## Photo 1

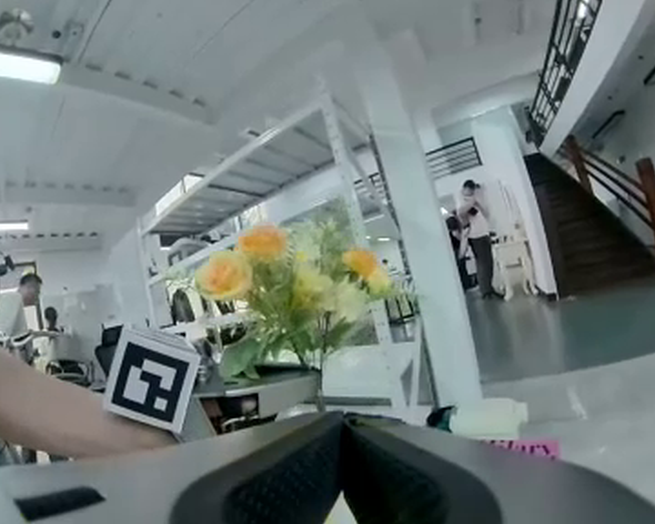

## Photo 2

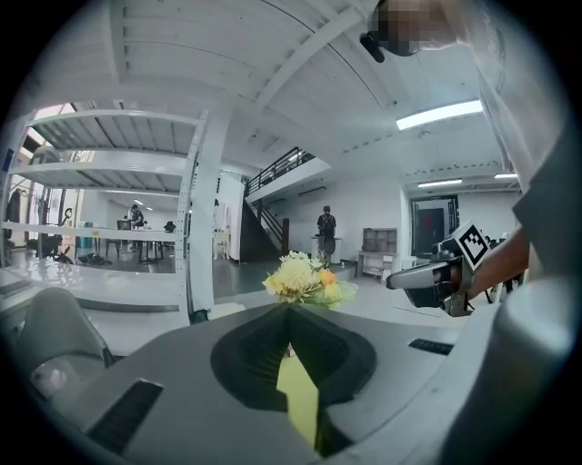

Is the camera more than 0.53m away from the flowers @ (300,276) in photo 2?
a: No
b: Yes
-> a
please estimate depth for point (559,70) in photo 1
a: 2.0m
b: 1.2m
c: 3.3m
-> c
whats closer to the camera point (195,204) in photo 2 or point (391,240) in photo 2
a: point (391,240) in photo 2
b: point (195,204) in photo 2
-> b
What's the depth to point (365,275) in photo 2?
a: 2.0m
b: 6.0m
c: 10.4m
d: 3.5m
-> d
